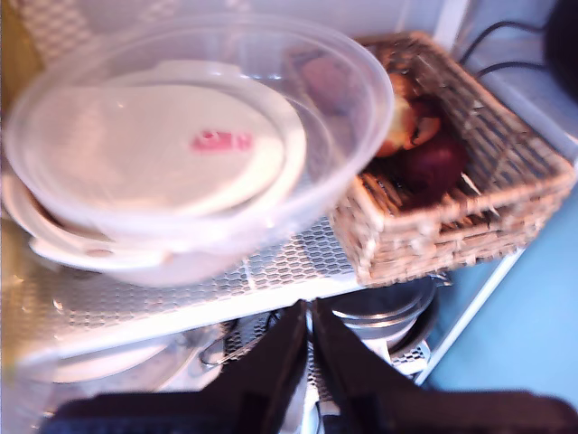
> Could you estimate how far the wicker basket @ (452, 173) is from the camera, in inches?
17.4 inches
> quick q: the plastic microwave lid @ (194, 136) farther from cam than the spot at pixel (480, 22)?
no
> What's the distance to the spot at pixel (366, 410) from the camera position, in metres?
0.065 metres
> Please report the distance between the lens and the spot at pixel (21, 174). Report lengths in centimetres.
28.2 centimetres
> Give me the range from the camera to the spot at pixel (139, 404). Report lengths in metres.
0.056 metres
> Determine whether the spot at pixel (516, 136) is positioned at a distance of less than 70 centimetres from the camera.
yes
